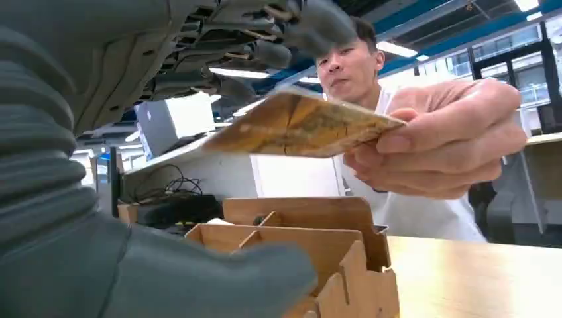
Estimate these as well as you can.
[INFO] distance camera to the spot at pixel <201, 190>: 0.93 meters
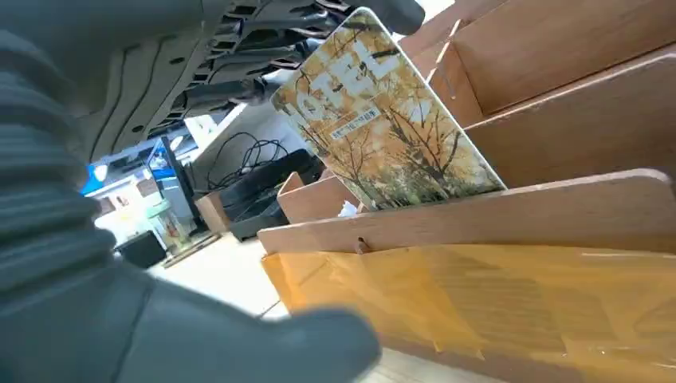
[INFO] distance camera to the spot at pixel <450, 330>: 0.13 meters
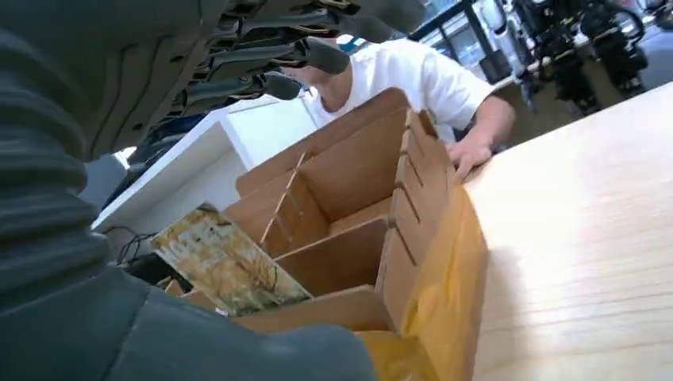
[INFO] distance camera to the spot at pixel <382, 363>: 0.13 meters
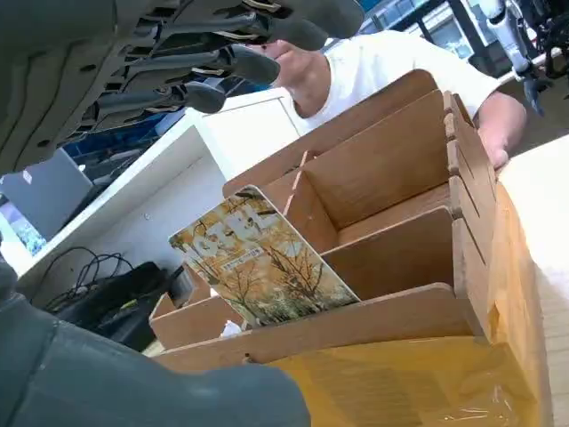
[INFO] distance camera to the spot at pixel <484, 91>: 0.67 meters
